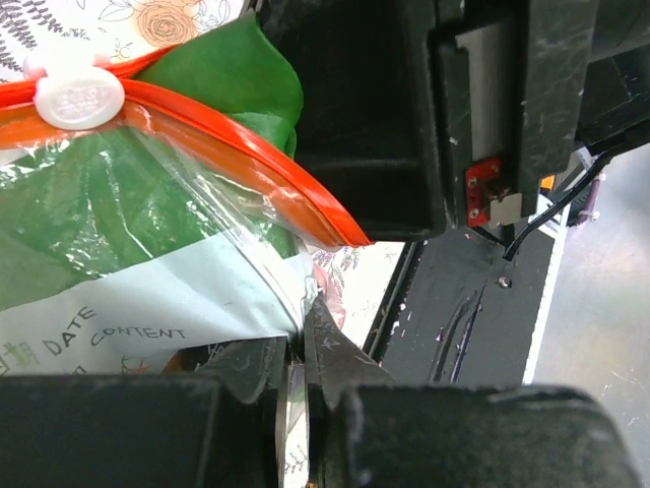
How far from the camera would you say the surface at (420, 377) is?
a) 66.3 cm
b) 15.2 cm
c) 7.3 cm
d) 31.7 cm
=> d)
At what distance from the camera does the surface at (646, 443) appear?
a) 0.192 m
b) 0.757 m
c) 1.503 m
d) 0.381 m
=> d)
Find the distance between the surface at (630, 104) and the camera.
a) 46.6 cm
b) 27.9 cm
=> b)
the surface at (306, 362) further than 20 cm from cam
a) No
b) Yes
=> a)
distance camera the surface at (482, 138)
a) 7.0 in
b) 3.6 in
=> b)
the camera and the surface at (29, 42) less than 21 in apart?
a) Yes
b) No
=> a)
